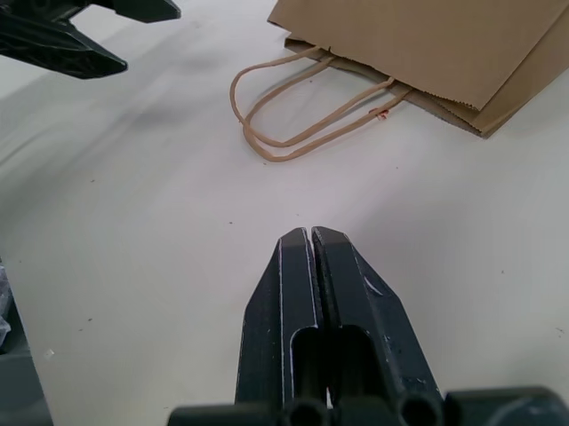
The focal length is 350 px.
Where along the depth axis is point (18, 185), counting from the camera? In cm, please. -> I'd say 27.6 cm.
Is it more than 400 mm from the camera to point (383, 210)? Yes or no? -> No.
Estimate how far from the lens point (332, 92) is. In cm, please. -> That's 24.7 cm.
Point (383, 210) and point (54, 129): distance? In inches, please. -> I'd say 11.8 in.
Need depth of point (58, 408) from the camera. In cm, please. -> Somewhere near 16.4 cm.
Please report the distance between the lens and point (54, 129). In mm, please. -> I'd say 312 mm.
